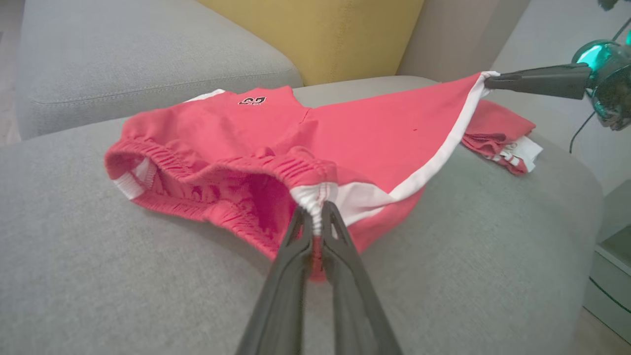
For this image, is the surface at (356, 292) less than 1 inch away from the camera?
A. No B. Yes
A
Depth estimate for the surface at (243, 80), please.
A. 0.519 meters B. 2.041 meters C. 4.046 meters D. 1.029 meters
A
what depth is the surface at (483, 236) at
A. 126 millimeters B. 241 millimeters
B
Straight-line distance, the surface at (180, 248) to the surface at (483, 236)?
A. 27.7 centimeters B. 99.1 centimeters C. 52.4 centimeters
A
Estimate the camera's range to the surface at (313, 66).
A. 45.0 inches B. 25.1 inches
B
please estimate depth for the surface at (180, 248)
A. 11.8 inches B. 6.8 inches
B
